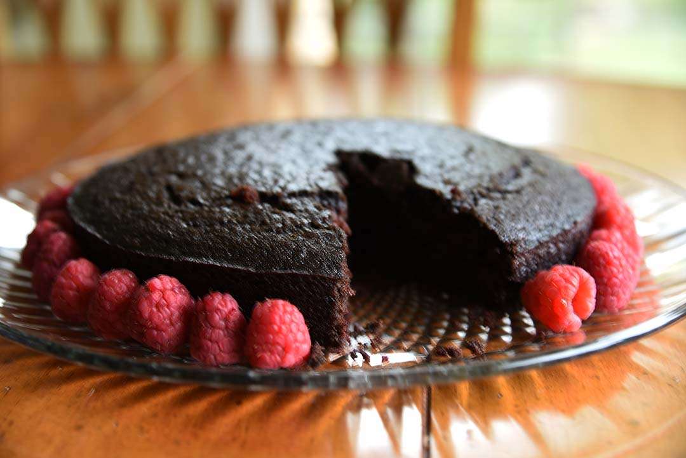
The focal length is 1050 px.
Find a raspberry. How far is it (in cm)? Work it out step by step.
Pixel: (161, 314)
Opposite edges: (159, 352), (164, 275)
Span in pixels = sqrt((164 - 159)**2 + (352 - 275)**2) = 77 px
Real span ~ 2.6 cm
Distance = focal length * real span / span in pixels = 1050 * 2.6 / 77 = 35.5 cm
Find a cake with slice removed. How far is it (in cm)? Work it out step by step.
Pixel: (331, 197)
Opposite edges: (72, 214), (591, 214)
Span in pixels = 591 - 72 = 519 px
Real span ~ 20.6 cm
Distance = focal length * real span / span in pixels = 1050 * 20.6 / 519 = 41.7 cm
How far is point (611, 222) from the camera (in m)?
0.419
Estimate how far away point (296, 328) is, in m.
0.346
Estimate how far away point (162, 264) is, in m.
0.377
